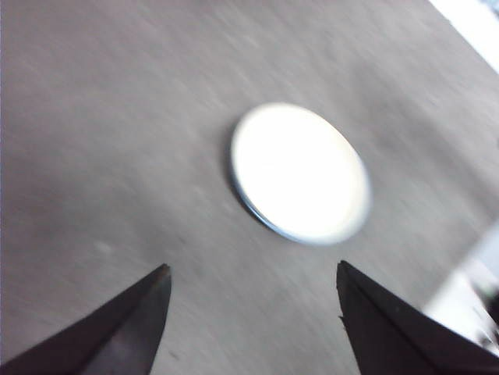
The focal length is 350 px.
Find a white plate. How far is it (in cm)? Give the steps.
Pixel: (300, 176)
Endpoints: (242, 118), (355, 231)
Apparent span = sqrt((355 - 242)^2 + (231 - 118)^2) = 160 px
Actual span: about 22.2 cm
Distance = focal length * actual span / apparent span = 350 * 22.2 / 160 = 48.6 cm
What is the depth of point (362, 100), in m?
0.629
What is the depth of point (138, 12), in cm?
54.7
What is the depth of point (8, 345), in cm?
31.1
